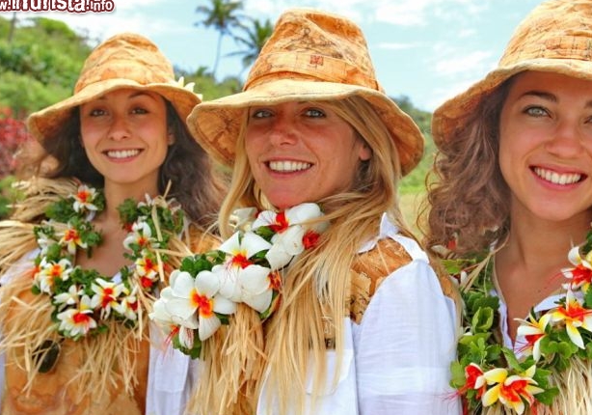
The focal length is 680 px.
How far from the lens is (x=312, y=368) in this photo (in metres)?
1.80

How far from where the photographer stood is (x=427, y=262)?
1.88 metres

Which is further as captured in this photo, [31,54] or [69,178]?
[31,54]

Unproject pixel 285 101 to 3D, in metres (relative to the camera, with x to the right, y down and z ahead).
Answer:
(-0.03, -0.31, 1.98)

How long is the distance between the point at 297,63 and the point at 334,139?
0.26 m

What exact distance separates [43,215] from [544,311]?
2.38 metres

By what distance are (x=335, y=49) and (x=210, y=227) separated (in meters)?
1.07

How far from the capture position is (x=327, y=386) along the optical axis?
1766 millimetres

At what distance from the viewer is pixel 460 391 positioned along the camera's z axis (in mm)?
1812

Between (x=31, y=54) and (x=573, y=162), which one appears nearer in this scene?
(x=573, y=162)

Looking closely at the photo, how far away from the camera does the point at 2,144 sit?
42.1 feet

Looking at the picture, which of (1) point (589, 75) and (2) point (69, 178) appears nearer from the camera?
(1) point (589, 75)

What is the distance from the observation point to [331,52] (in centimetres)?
210

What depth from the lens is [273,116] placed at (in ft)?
7.03

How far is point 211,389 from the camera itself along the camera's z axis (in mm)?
1990

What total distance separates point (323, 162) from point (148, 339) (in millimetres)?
1154

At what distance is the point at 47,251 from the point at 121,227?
331 millimetres

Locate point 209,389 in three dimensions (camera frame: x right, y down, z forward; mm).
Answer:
(-254, 535, 1990)

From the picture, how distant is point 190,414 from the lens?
2.28 metres

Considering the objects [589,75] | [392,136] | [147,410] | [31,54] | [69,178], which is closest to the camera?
[589,75]

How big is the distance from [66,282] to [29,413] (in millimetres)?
549

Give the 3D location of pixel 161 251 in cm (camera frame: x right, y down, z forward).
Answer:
(-56, 18, 282)

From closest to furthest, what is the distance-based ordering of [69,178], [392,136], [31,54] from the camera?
[392,136] < [69,178] < [31,54]
